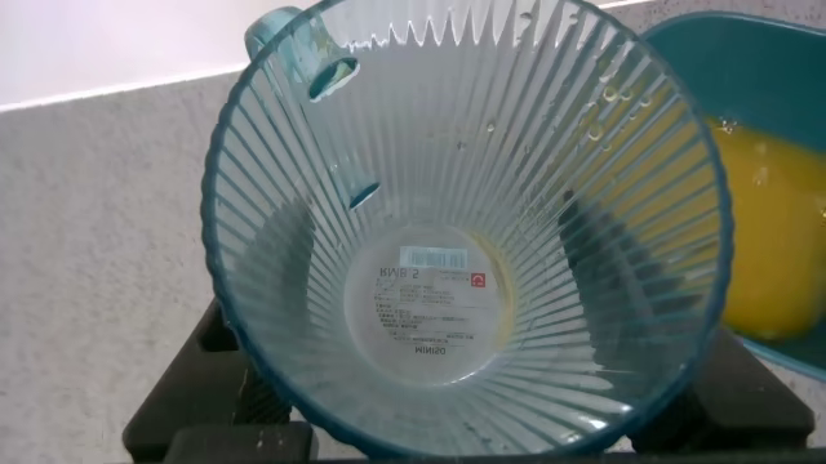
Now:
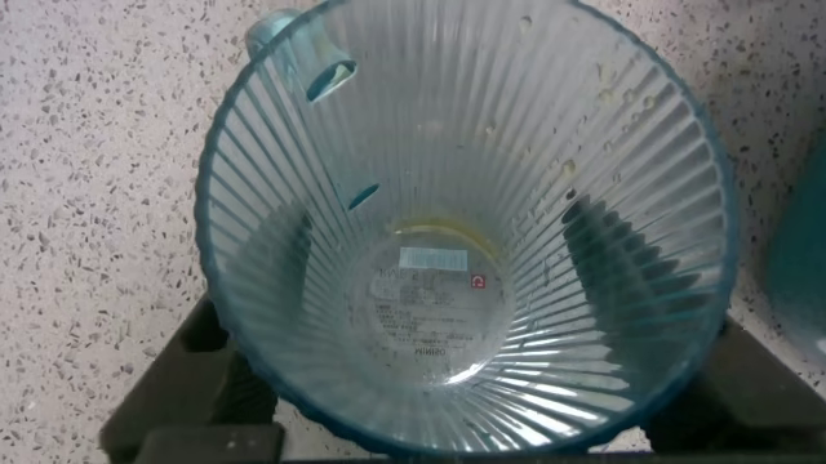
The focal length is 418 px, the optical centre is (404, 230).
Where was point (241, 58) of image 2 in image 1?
hidden
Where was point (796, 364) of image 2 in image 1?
hidden
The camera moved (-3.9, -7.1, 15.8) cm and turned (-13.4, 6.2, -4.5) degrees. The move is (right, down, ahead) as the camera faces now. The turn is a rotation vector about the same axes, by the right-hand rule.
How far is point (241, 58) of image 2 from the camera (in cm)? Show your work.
Match in image 1: hidden, so can't triangulate
Estimated depth ≈ 19.0 cm
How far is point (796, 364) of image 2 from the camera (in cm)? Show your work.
Match in image 1: hidden, so can't triangulate
Estimated depth ≈ 16.8 cm
